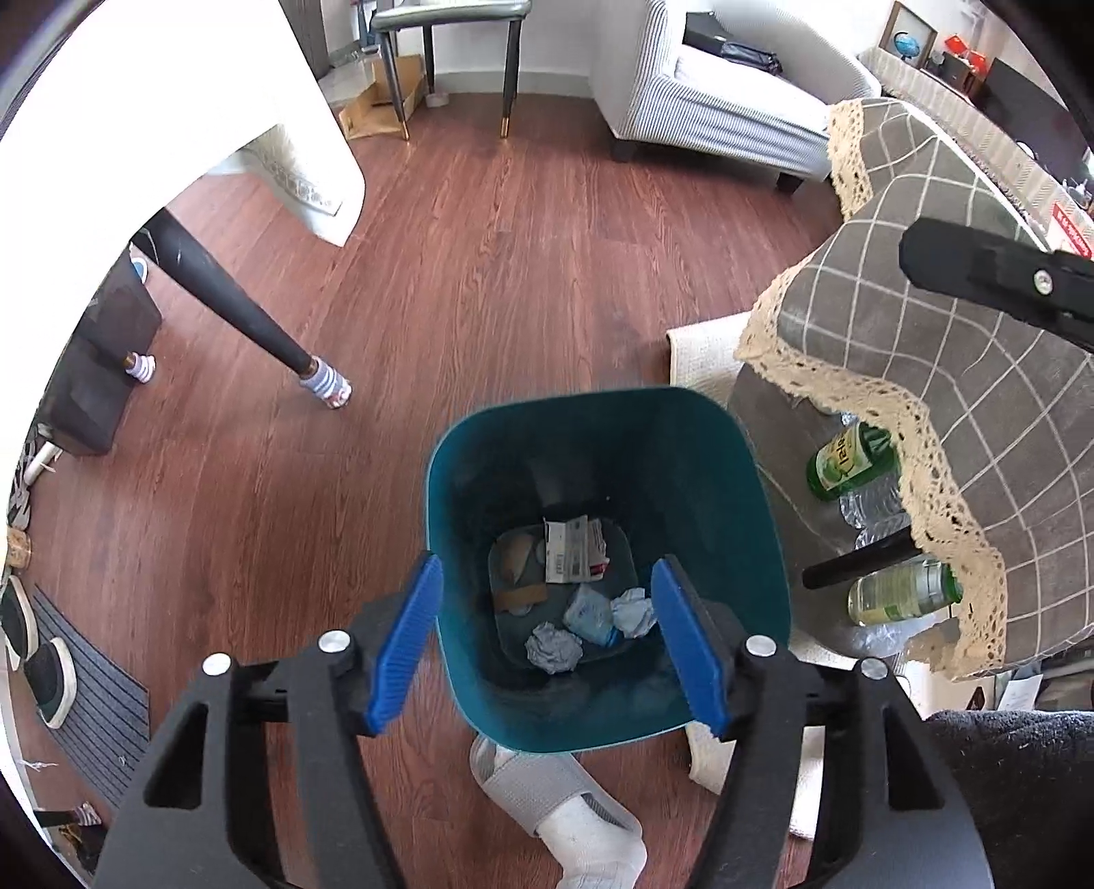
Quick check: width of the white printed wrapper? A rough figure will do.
0.07 meters
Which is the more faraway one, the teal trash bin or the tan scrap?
The tan scrap
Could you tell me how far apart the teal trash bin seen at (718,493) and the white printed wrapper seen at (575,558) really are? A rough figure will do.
0.23 meters
